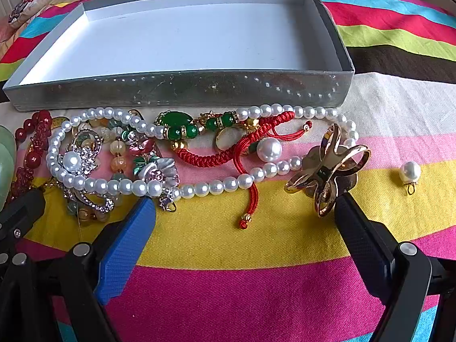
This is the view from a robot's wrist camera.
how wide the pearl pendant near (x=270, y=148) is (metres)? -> Best guess: 0.014 m.
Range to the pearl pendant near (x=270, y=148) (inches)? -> Depth: 5.0 in.
